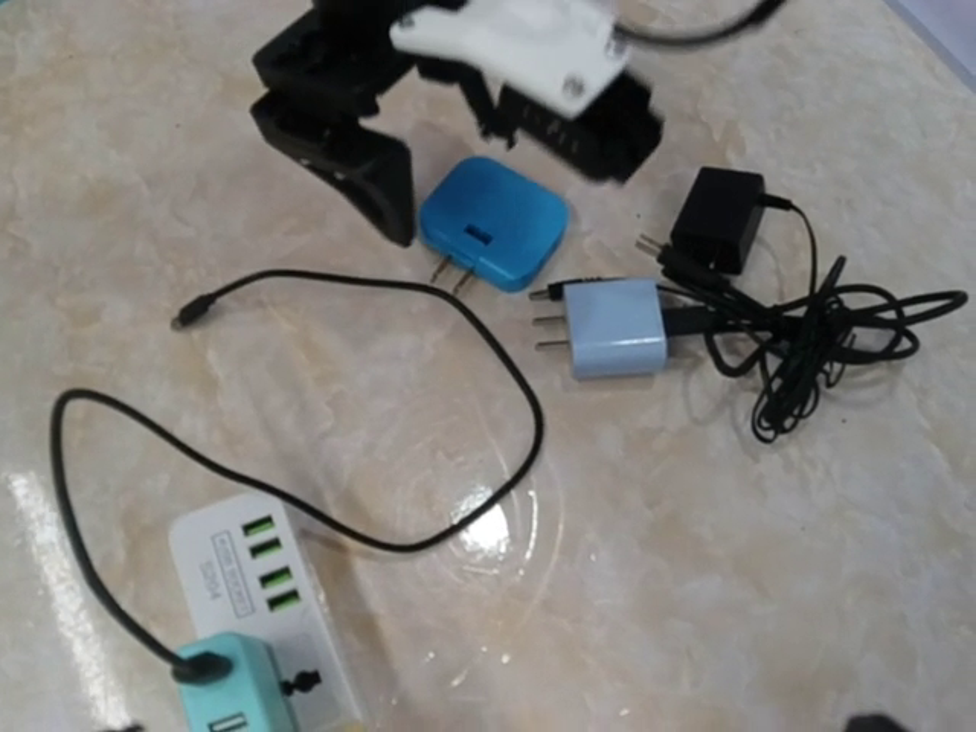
Operator: Am I right that the black adapter at [720, 220] is wider than 20 millimetres? Reply YES or NO.
Robot: YES
